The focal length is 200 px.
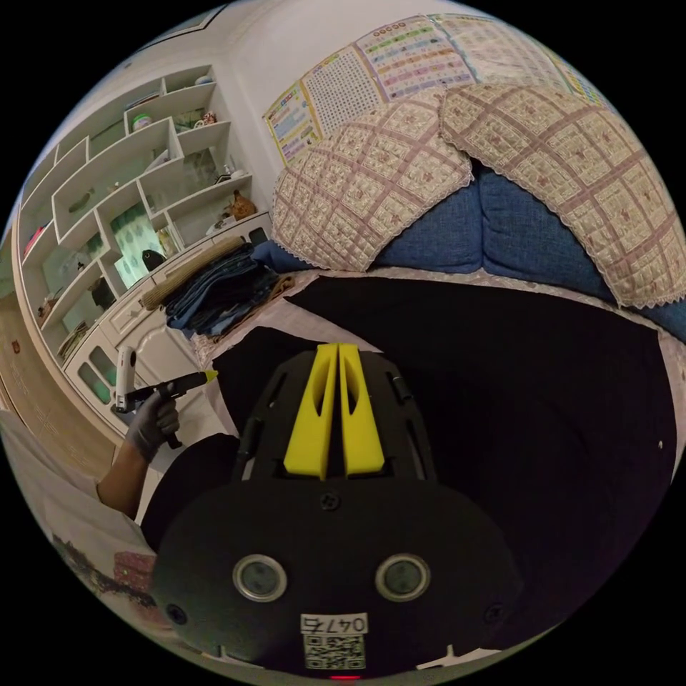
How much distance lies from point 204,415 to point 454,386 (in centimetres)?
213.8

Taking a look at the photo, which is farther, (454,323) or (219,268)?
(219,268)

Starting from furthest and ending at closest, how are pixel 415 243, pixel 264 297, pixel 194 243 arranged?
1. pixel 194 243
2. pixel 264 297
3. pixel 415 243

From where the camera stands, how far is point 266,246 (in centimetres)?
130.9

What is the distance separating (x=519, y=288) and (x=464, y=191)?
367 millimetres

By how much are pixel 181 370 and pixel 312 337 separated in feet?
5.538

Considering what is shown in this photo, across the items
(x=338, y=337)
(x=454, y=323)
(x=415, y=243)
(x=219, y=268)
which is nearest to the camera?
(x=454, y=323)

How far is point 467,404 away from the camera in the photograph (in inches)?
11.20

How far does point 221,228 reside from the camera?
4.658 ft

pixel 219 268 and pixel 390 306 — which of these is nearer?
pixel 390 306

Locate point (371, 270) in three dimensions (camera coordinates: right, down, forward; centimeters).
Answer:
(10.9, -33.7, 84.2)

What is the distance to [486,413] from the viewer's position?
0.855 ft

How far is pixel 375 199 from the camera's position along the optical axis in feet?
2.131

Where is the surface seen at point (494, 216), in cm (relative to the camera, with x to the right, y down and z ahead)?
(47.5, -41.9, 45.4)

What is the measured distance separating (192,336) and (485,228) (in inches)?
66.01

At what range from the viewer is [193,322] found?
0.787 meters

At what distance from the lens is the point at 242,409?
0.437m

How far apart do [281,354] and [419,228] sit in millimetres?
619

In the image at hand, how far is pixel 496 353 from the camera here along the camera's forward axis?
32.8 centimetres

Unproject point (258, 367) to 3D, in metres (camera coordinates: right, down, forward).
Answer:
(-0.253, 0.058, 0.543)

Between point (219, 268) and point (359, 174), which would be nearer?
point (359, 174)

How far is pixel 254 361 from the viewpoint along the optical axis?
1.890 feet

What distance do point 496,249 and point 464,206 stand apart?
18.0 cm
